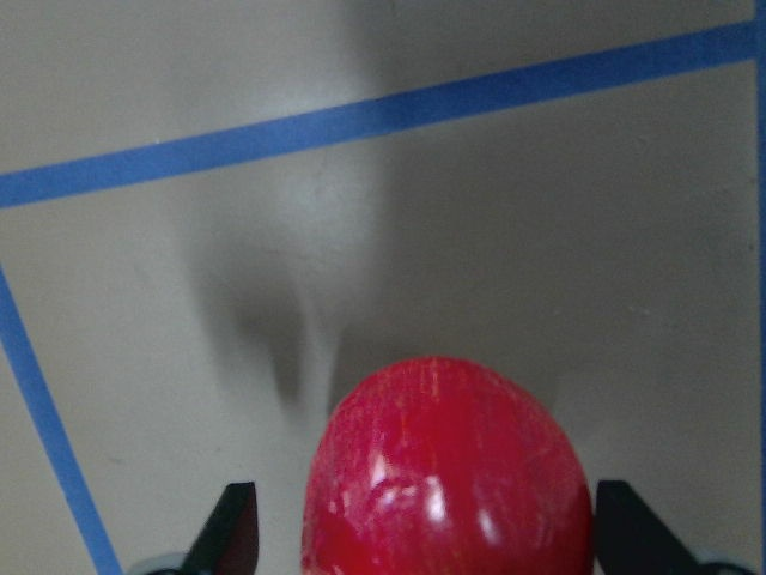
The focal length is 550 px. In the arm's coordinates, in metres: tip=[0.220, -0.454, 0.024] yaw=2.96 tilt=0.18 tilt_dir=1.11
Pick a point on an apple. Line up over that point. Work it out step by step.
Apple: at (448, 466)
Where the gripper would land: (427, 440)
Offset right in the image: about 0.004 m
Offset up in the image: about 0.024 m (as if seen from straight overhead; perspective puts the point's pixel below the landing spot)
Image right, in the arm's axes = (cos(yaw), sin(yaw)) = (cos(2.96), sin(2.96)) = (-0.984, 0.181)
Image up, in the arm's axes = (-sin(yaw), cos(yaw)) = (-0.181, -0.984)
Move = offset right * image right + offset up * image up = 0.004 * (-0.984, 0.181) + 0.024 * (-0.181, -0.984) = (-0.008, -0.023) m
Goal = tip + move = (0.220, -0.454) + (-0.008, -0.023) = (0.212, -0.477) m
Distance to move = sqrt((-0.008)^2 + (-0.023)^2) = 0.024 m
Lined up before moving (within 0.02 m)? 0.024 >= 0.02, so no
